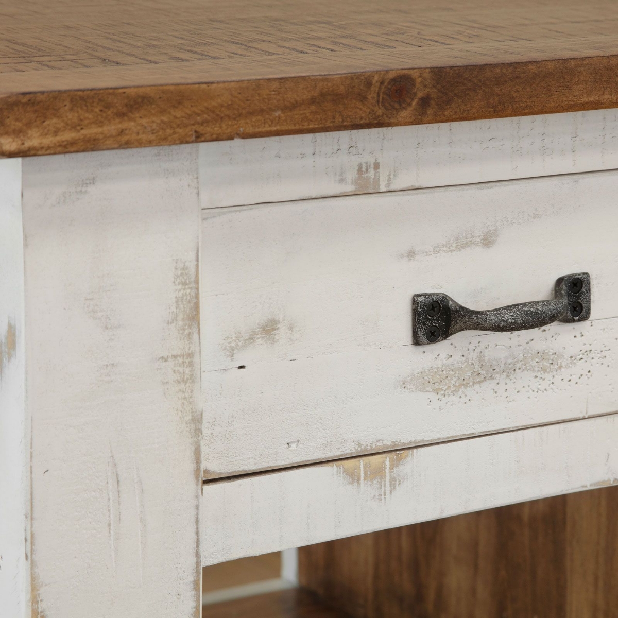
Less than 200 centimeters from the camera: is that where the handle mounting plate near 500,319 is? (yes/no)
Yes
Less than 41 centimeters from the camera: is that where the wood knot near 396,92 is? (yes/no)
No
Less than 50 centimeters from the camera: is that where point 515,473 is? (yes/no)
No
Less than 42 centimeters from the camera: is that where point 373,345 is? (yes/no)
No
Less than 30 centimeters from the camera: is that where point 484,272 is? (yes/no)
No
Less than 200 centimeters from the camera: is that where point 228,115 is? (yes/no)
Yes
